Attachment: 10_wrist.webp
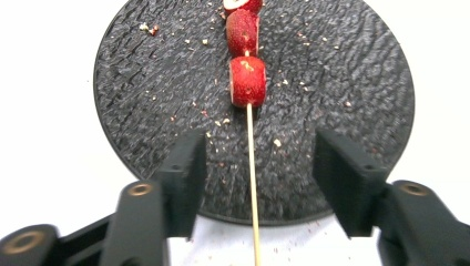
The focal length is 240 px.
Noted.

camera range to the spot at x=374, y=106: 15.8 cm
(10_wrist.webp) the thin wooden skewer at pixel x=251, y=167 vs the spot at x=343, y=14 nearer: the thin wooden skewer at pixel x=251, y=167
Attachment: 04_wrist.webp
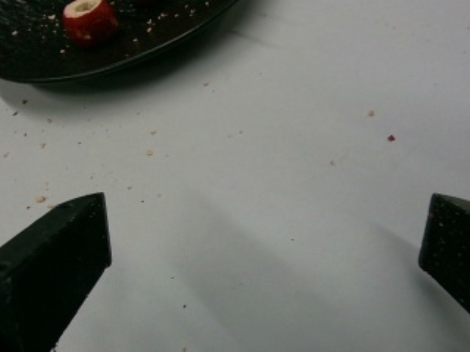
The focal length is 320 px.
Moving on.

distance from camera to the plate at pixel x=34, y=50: 20.3 cm
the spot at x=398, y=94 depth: 14.3 cm
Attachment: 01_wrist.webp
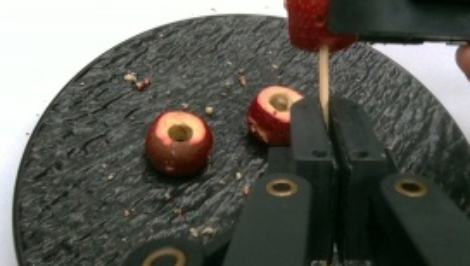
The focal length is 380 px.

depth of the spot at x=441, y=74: 25.4 cm
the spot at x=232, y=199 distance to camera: 17.3 cm
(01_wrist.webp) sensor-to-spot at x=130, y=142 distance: 18.4 cm
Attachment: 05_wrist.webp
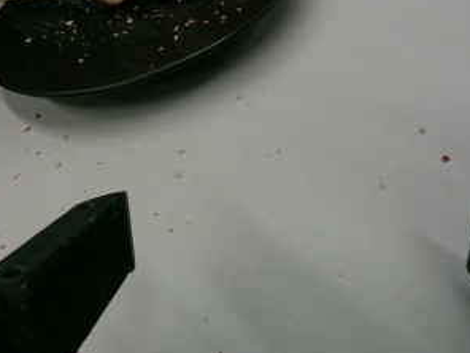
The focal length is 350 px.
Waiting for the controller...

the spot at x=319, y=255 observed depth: 11.5 cm
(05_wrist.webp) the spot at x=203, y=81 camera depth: 18.6 cm
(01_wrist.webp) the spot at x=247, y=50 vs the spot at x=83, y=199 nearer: the spot at x=83, y=199
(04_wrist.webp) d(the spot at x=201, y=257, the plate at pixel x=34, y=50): 18.2 cm
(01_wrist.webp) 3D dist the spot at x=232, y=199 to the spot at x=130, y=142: 5.5 cm
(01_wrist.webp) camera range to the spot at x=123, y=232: 15.6 cm
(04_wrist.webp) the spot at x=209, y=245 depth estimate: 12.2 cm
